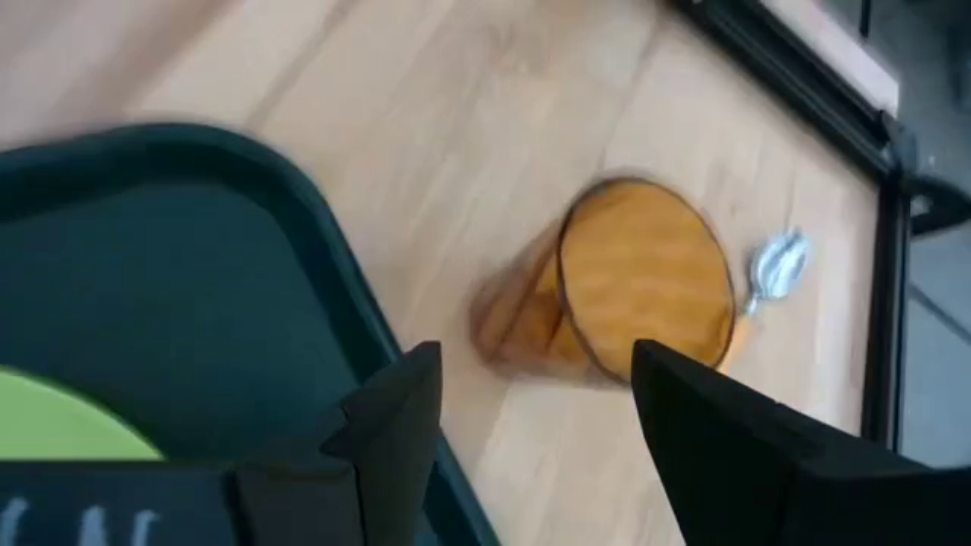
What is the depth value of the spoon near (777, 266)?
About 36.4 cm
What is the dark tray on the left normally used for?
Carrying food and dishes
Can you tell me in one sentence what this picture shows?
A gripper's two black fingers are above a light wooden table with an amber see-through cup, a dark tray holding something light green, and a shiny silver utensil behind the cup.
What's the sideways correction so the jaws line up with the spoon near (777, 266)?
20.6 cm right
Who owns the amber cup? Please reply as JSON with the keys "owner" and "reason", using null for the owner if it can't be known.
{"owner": null, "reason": "The photo doesn't show who the cup belongs to."}
